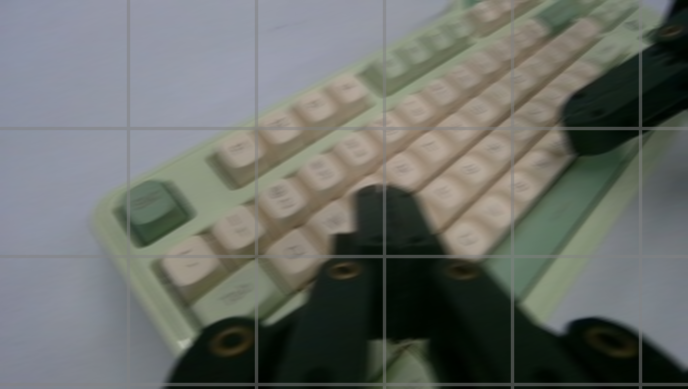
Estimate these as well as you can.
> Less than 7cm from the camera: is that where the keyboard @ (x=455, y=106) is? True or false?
False
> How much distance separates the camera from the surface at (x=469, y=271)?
Around 7.0cm
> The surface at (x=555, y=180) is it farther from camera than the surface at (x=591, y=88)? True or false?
True
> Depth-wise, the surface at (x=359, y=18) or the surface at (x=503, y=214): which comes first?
The surface at (x=503, y=214)
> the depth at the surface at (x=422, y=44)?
Around 18.5cm
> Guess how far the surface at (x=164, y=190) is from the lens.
Around 12.3cm
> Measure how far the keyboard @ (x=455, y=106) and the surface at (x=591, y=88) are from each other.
Around 5.6cm
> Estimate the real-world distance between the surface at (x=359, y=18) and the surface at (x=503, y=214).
Around 19.2cm
